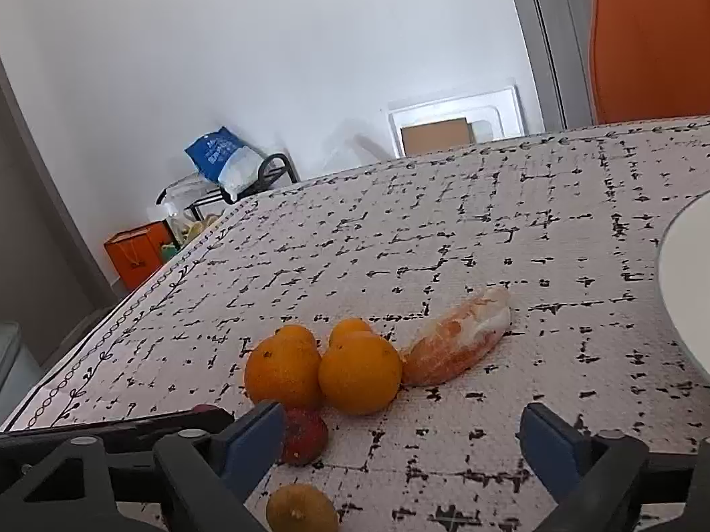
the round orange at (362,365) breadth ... 3.6 cm.
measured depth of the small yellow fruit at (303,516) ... 16.1 cm.
